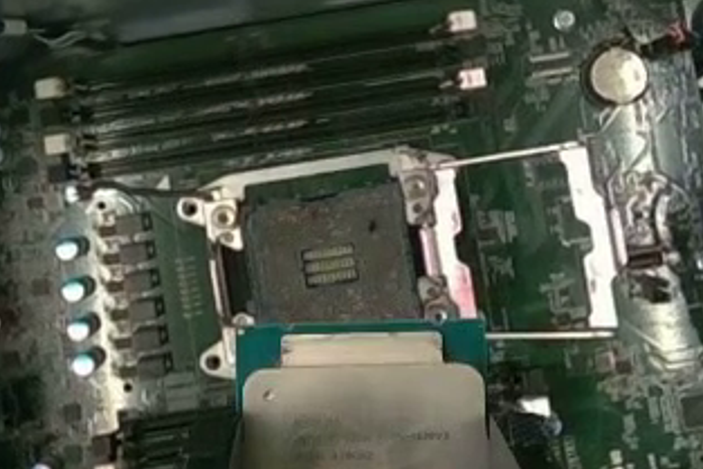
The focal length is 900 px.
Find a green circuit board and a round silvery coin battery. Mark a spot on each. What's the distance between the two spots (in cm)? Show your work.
Green circuit board: pixel (674, 393), depth: about 31.6 cm
Round silvery coin battery: pixel (623, 75), depth: about 32.0 cm
Gap across the image: about 11.5 cm
Depth gap = 32.0 - 31.6 = 0.4 cm
Total distance = sqrt(gap across the image^2 + depth gap^2) = sqrt(11.5^2 + 0.4^2) = 11.5 cm
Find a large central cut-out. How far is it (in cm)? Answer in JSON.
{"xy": [522, 247], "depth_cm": 32.1}
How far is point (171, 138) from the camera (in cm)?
32.6
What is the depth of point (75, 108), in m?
0.320
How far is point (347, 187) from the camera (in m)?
0.322
